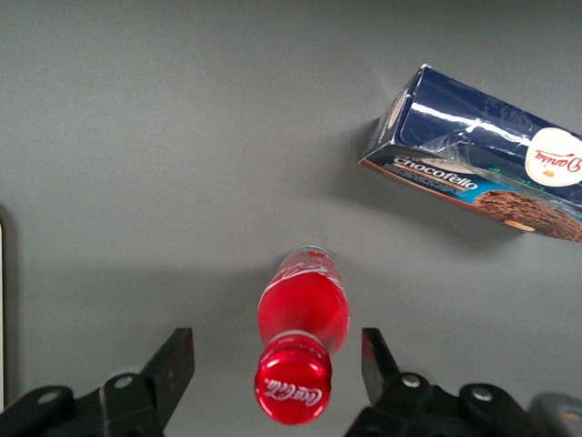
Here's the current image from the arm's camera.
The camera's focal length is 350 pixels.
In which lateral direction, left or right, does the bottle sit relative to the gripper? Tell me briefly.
Pretty sure it's right.
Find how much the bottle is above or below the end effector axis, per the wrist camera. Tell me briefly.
Around 0.3 inches up, I think.
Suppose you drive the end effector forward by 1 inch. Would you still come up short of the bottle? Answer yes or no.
no
